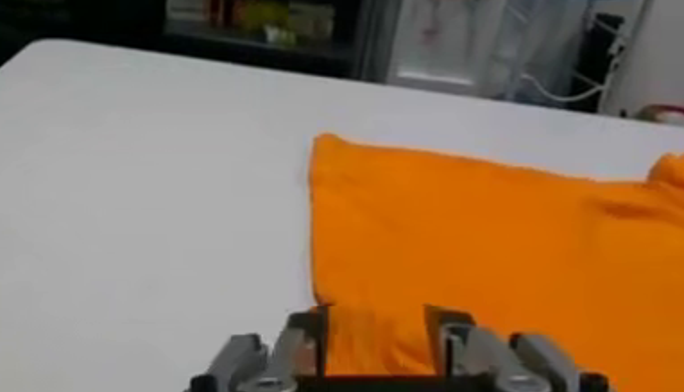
camera-to-spot at pixel (425, 63) distance (feet): 5.5
the spot at pixel (672, 99) distance from lens (feet): 7.2
nearest to cam (the spot at pixel (92, 319)|the spot at pixel (616, 102)): spot at pixel (92, 319)
the spot at pixel (656, 315) distance from viewpoint (feet): 1.2
range to the spot at pixel (427, 224) (feet): 1.3
the spot at pixel (92, 319) → the spot at pixel (656, 315) length (feet): 1.1
range the spot at pixel (427, 224) to the spot at pixel (425, 63) (feet): 4.4
depth at the spot at pixel (521, 90) (feet): 6.2
